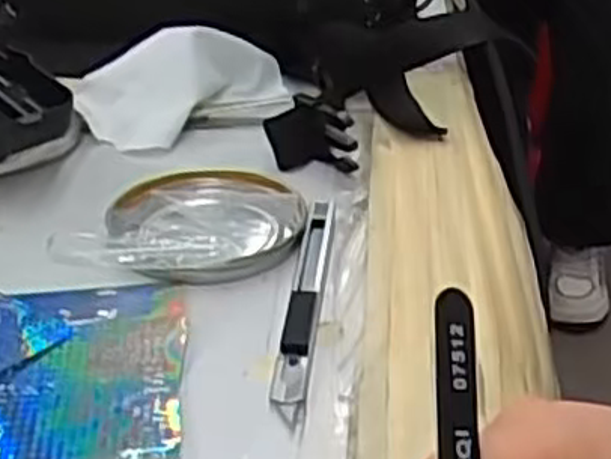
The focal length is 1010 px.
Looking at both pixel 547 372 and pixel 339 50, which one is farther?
pixel 339 50

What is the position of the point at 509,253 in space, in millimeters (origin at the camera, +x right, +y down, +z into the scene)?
(83, 10, 407)

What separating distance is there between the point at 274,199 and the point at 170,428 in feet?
0.48

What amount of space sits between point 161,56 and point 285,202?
14.2 cm

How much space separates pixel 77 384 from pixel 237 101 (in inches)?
9.06

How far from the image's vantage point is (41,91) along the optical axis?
0.48 metres

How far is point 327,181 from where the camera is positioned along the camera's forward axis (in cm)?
46.7

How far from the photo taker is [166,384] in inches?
13.23

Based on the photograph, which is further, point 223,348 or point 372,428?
point 223,348

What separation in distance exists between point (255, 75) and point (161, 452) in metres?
0.29

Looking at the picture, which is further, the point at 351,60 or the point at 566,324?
the point at 566,324

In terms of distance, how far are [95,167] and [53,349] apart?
0.15 meters

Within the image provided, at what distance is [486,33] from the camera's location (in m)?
0.51

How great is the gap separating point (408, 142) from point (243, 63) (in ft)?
0.38

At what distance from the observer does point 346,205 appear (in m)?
0.45

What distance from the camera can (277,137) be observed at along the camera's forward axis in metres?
0.47

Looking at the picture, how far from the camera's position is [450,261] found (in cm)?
38.9

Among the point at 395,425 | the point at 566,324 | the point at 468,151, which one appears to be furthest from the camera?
the point at 566,324

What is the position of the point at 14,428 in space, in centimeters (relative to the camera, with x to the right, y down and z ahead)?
(-8.6, 5.9, 31.4)

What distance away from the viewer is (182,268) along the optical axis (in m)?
0.39

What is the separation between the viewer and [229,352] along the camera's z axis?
35.6 cm

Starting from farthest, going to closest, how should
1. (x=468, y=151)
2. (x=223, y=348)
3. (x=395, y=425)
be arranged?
(x=468, y=151), (x=223, y=348), (x=395, y=425)

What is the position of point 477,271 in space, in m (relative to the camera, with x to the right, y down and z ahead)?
(0.065, 0.016, 0.381)
